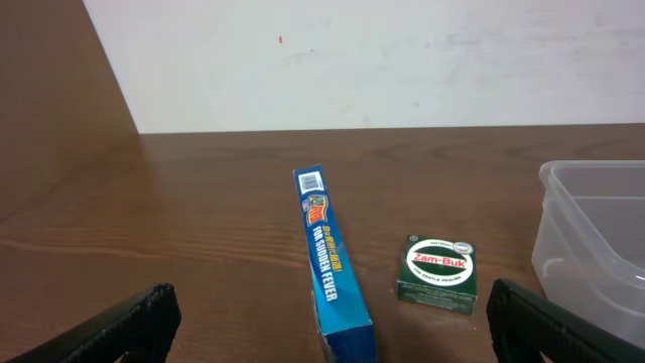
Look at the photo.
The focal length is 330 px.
**Question:** Would the hand remain short of the green Zam-Buk box at x=437, y=277 following a 300 millimetres forward move along its axis? (Y/N)
**Answer:** N

**Question:** distance from fingertips to the container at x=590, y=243 (mm)?
**Answer:** Measured from the fingertips, the container is 189 millimetres away.

**Question:** Is the blue box at x=346, y=328 within a radius of 40 millimetres around the gripper fingertips? (Y/N)
**Answer:** N

**Question:** Looking at this frame, should the TCP go left to align with the green Zam-Buk box at x=437, y=277? (Y/N)
**Answer:** N

